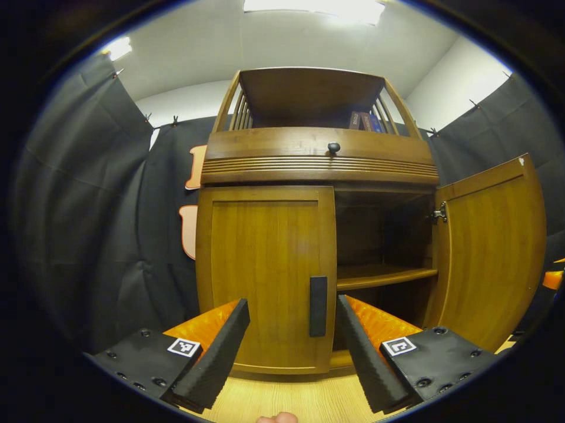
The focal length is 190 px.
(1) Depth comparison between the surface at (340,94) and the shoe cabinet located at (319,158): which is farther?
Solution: The surface at (340,94)
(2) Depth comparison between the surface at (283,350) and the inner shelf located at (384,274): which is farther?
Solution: The inner shelf located at (384,274)
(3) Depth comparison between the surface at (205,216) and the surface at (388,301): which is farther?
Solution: The surface at (388,301)
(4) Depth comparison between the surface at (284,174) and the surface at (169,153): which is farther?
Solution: The surface at (169,153)
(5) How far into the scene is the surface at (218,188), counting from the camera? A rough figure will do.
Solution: 39cm
